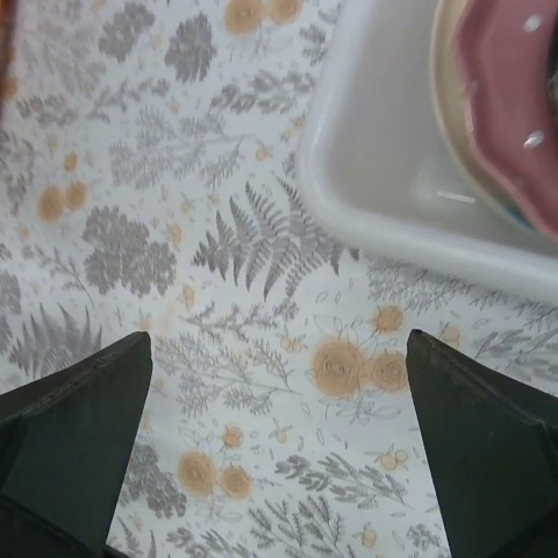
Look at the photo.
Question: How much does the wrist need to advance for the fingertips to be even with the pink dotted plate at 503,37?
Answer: 5.3 inches

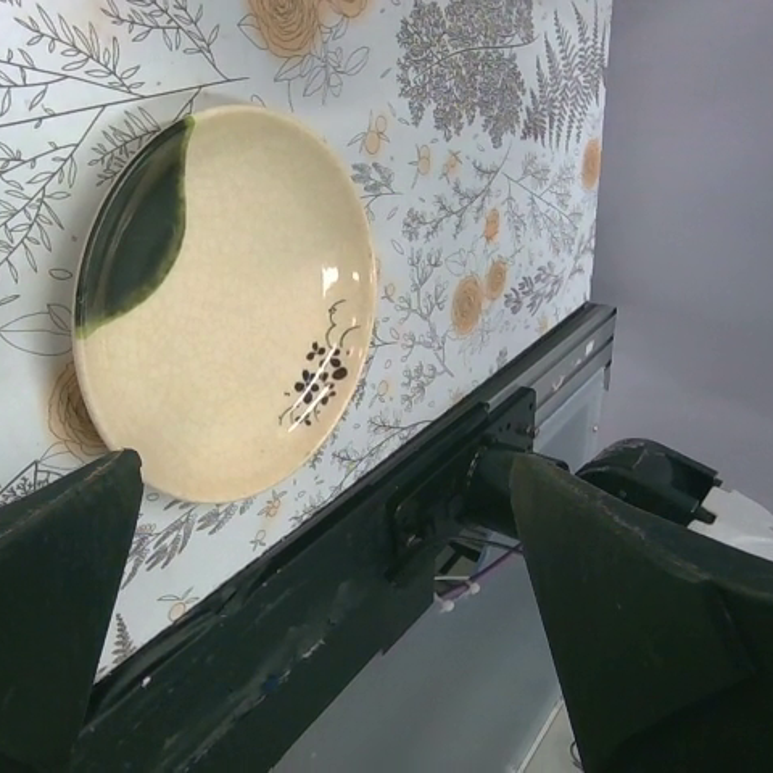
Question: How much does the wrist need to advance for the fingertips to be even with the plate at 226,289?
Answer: 4.4 inches

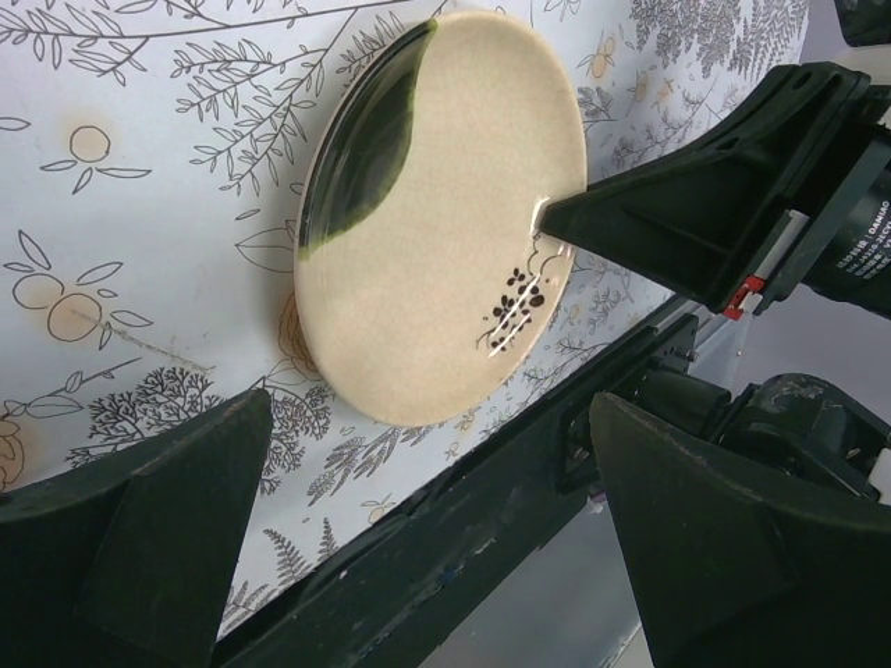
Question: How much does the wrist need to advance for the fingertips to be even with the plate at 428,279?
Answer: 3.0 inches

